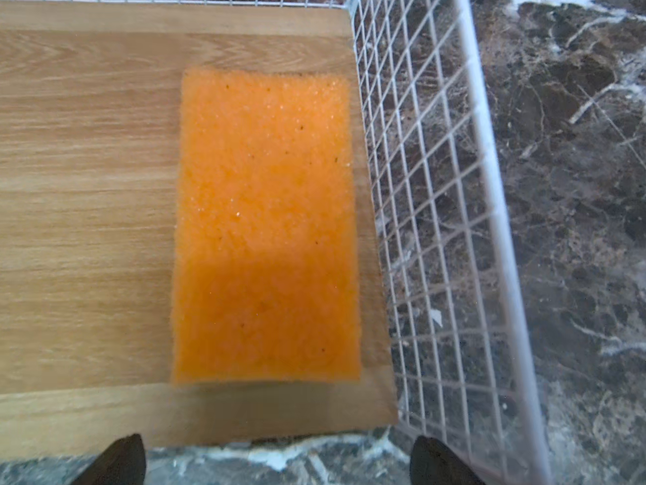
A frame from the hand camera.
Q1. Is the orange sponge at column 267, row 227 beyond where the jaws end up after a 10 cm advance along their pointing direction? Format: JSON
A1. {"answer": false}

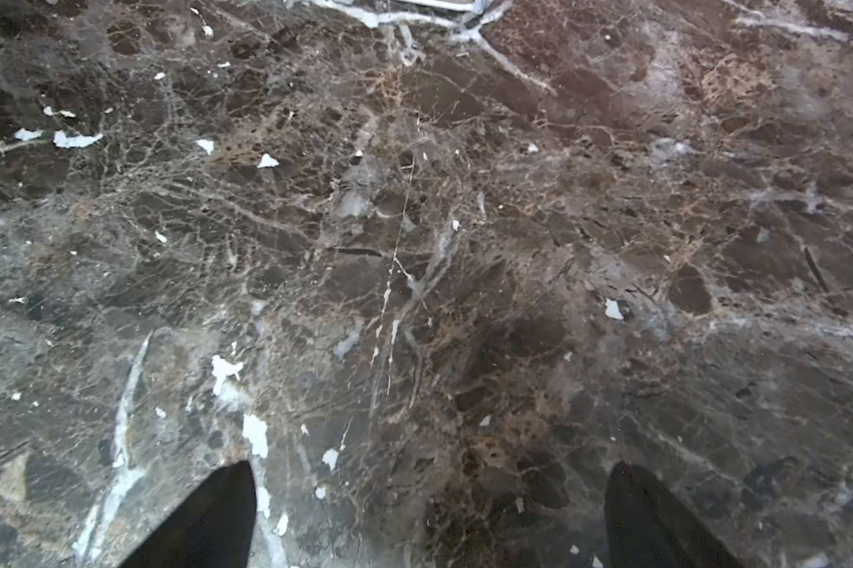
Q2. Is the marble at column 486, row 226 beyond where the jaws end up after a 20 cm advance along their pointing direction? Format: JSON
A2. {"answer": false}

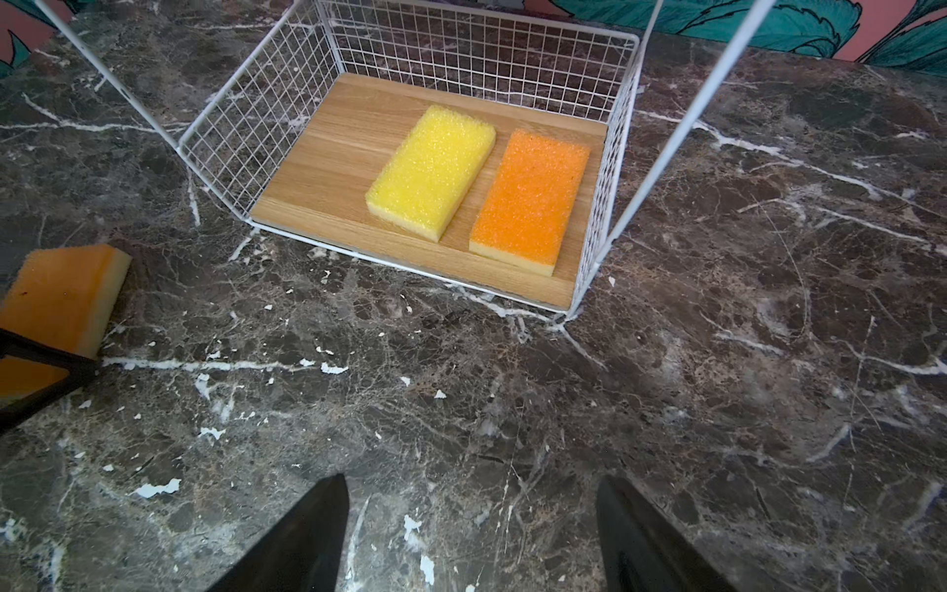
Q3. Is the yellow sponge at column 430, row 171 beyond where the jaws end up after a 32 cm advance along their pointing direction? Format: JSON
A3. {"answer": false}

